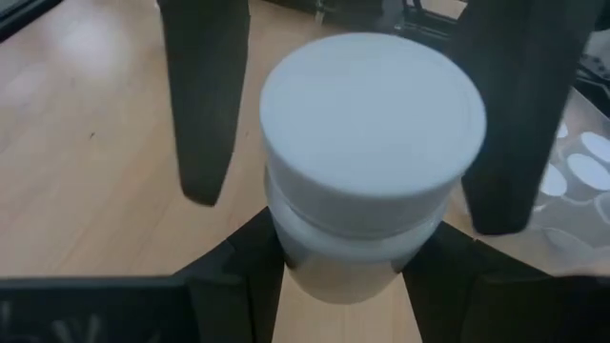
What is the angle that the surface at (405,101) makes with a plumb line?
77°
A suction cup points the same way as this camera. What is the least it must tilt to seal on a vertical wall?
55°
